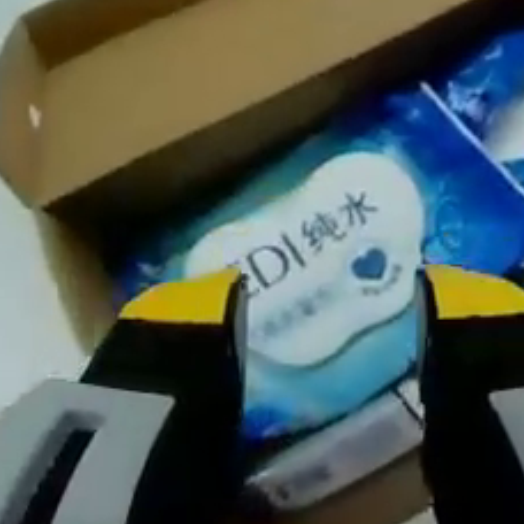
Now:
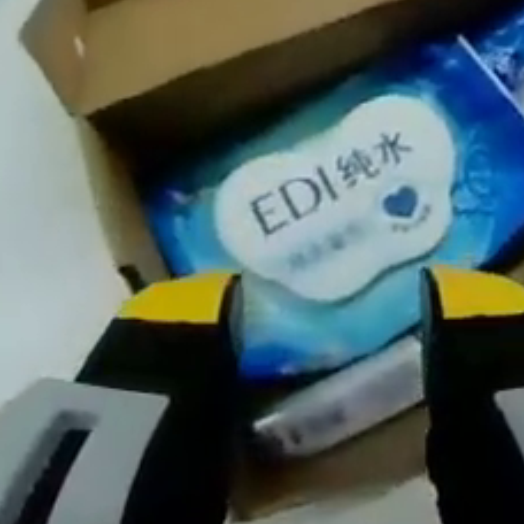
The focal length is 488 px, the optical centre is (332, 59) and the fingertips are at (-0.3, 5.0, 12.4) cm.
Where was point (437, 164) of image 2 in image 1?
[406, 221]
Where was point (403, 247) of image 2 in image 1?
[374, 309]
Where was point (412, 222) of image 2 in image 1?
[382, 284]
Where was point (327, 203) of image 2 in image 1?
[295, 270]
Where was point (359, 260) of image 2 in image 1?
[331, 325]
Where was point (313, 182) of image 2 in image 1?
[280, 250]
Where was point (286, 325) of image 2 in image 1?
[265, 388]
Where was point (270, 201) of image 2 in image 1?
[237, 270]
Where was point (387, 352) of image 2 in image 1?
[366, 410]
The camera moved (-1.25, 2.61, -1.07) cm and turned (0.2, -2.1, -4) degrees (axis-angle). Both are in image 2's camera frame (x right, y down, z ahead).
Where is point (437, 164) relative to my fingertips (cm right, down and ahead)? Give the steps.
Same point in image 1: (406, 221)
Lens distortion: too large to triangulate
Depth ≈ 21.0 cm
Right of the camera ≈ 4.7 cm
Down from the camera ≈ 4.7 cm
From the fingertips = (right, down, depth) - fingertips = (4.7, 4.7, 21.0) - (-0.3, 5.0, 12.4) = (5.0, -0.3, 8.6) cm
Would the fingertips close on that exact spot? no
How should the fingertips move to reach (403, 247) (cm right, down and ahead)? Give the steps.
Same point in image 1: (374, 309)
Lens distortion: too large to triangulate
Depth ≈ 19.2 cm
Right of the camera ≈ 3.0 cm
Down from the camera ≈ 7.9 cm
From the fingertips = (right, down, depth) - fingertips = (3.0, 7.9, 19.2) - (-0.3, 5.0, 12.4) = (3.3, 2.9, 6.8) cm
Would the fingertips close on that exact spot? no
